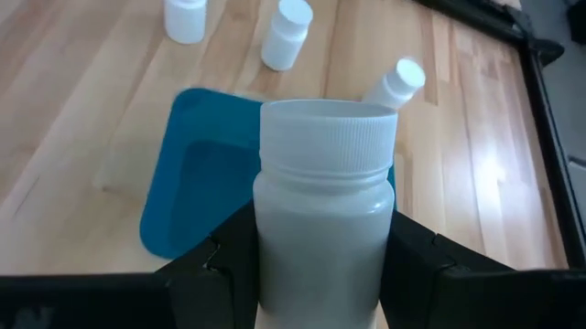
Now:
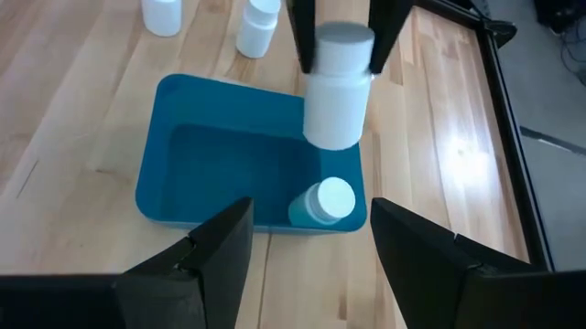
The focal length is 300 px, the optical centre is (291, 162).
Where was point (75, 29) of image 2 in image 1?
[93, 33]
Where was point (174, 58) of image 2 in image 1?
[194, 67]
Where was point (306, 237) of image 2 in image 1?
hidden
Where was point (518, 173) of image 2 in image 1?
[566, 210]
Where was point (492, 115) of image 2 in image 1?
[535, 142]
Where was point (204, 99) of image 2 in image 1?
[224, 115]
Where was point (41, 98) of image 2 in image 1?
[51, 106]
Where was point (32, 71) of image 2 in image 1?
[44, 77]
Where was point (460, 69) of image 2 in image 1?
[500, 91]
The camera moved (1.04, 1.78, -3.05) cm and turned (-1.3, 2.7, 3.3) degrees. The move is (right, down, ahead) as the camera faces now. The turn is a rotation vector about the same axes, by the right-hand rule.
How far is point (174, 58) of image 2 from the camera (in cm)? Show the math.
Match in image 1: (194, 67)
Lens distortion: small
Without the rotation = (194, 67) rotated by (1.3, -2.7, -3.3) degrees = (172, 64)
Disparity in y = 64 - 58 = 6 px, too small to triangulate
Estimated depth ≈ 33.6 cm
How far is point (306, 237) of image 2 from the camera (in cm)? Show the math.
Match in image 1: hidden, so can't triangulate
Estimated depth ≈ 30.7 cm
